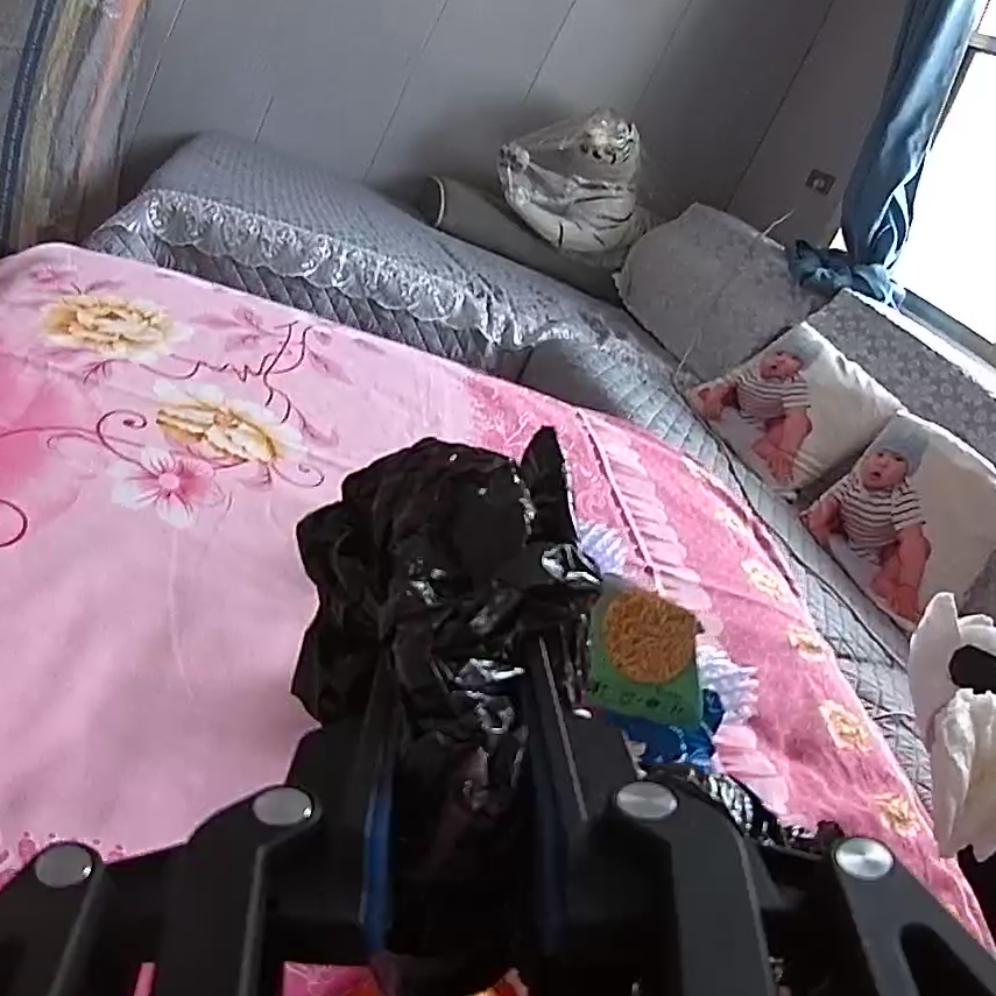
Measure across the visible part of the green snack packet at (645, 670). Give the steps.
Physical size ~ 6.2 cm
Opposite edges: (643, 718), (650, 591)
Apparent size = sqrt((650 - 643)**2 + (718 - 591)**2) = 127 px
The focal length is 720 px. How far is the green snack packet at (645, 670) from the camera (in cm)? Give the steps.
Depth = focal length * physical size / apparent size = 720 * 6.2 / 127 = 35.1 cm
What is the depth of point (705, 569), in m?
0.55
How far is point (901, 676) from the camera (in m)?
0.91
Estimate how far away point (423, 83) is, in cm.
210.6
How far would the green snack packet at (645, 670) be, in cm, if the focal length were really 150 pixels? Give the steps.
Depth = focal length * physical size / apparent size = 150 * 6.2 / 127 = 7.3 cm
